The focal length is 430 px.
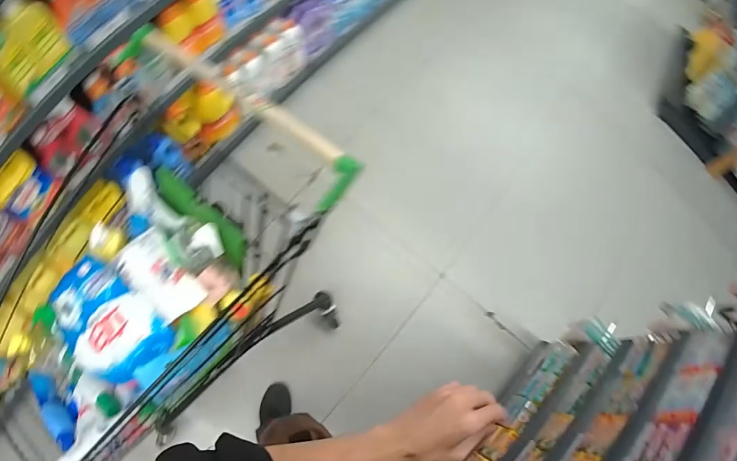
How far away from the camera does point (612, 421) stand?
795 mm

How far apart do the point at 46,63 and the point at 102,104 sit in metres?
0.229

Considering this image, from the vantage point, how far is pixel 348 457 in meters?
0.380

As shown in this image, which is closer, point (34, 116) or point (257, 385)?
point (34, 116)

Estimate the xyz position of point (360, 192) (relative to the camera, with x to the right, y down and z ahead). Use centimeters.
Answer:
(-3.1, -15.9, 178.9)

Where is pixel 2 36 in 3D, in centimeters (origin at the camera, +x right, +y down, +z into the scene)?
(-71.5, -42.4, 55.9)

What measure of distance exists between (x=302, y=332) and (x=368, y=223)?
52.4 centimetres

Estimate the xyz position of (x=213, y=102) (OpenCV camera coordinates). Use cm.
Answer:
(-52.6, -45.8, 138.1)

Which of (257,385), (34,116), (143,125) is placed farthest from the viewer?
(257,385)

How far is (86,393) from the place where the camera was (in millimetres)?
731

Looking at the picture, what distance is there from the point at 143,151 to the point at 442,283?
3.685 feet

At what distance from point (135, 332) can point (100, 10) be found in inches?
28.99

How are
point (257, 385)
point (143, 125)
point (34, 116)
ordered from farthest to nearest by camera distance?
point (257, 385) > point (143, 125) > point (34, 116)

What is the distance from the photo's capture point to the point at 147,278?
30.42 inches

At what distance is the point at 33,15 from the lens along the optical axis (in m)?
0.603

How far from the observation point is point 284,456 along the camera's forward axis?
1.215 ft

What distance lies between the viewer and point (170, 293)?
29.86 inches

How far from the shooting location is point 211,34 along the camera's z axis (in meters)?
1.146

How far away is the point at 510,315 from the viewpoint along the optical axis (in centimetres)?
148.5

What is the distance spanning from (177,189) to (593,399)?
111.8 centimetres

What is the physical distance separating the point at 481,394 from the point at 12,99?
1037 millimetres

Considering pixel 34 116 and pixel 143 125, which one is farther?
pixel 143 125

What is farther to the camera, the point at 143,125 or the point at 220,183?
the point at 220,183
